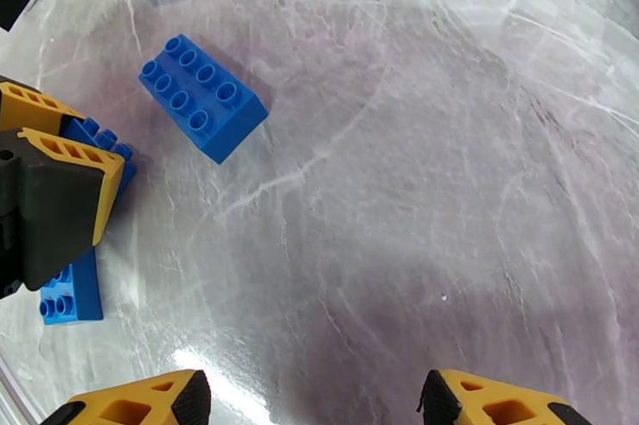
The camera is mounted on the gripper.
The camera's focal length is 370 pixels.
Query: Which way would a fan aimed from the blue brick located at (211, 104) at the long blue lego located at (71, 300) push the air, right or left as seen by the camera?
A) right
B) left
Result: B) left
Query: If a waterline drawn on the image rose steadily from its bottom edge, which of the blue brick located at (211, 104) or the long blue lego located at (71, 300) would it reach last?
A) the blue brick
B) the long blue lego
Result: A) the blue brick
Query: After a left-right flip of the picture, where would the long blue lego located at (71, 300) sit relative to the blue brick located at (211, 104): left or right?
A) left
B) right
Result: B) right
